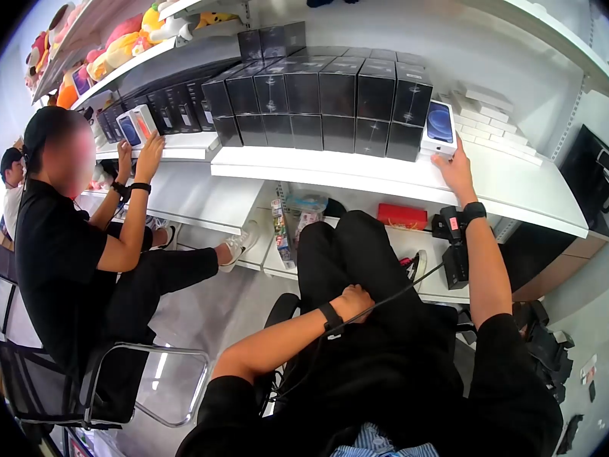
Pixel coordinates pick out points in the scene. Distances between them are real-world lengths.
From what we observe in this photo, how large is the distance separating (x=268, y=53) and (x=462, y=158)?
57.2cm

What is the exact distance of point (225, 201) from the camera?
93.4 centimetres

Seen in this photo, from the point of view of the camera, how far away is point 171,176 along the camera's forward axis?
1119 mm

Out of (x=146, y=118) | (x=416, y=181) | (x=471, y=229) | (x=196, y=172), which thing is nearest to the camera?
(x=471, y=229)

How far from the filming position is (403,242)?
45.34 inches

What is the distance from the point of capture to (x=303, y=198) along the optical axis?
4.008ft

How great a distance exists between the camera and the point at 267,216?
4.109 feet

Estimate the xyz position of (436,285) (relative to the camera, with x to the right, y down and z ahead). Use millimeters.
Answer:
(594, 262, 915)

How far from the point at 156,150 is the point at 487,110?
104.0 cm

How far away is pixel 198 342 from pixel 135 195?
81.4 centimetres

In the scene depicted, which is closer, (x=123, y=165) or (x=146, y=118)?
(x=146, y=118)

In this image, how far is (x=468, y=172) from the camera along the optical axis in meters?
0.399

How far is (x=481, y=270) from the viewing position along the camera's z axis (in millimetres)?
285

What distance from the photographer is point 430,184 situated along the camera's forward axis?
45.9cm

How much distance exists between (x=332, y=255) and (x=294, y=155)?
27.6 cm

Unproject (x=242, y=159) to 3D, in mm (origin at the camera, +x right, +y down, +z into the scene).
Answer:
(-159, -175, 567)

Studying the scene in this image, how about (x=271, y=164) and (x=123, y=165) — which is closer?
(x=271, y=164)

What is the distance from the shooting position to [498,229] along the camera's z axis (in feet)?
3.289

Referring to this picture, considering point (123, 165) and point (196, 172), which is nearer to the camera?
point (123, 165)

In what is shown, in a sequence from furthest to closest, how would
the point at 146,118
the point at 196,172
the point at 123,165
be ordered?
the point at 196,172
the point at 123,165
the point at 146,118

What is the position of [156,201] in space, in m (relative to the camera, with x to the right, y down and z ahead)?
(-0.766, -0.137, 1.030)

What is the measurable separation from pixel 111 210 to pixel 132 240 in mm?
299

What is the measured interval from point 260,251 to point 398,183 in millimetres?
820
